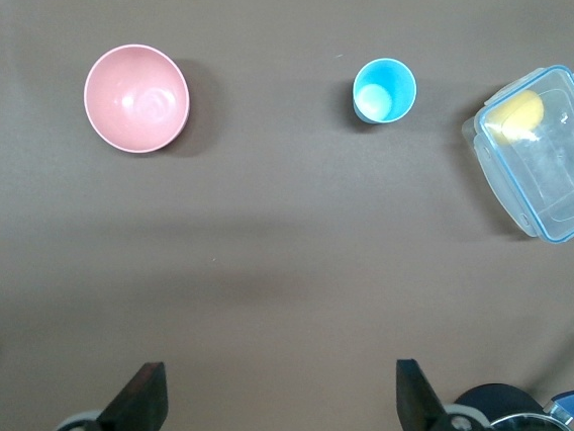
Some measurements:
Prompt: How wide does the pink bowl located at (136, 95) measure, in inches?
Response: Just about 5 in.

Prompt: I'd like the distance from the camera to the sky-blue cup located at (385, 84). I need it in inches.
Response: Depth: 21 in.

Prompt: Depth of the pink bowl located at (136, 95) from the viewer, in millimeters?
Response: The depth is 542 mm.

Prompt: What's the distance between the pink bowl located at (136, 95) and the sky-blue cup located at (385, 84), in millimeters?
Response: It's about 345 mm.

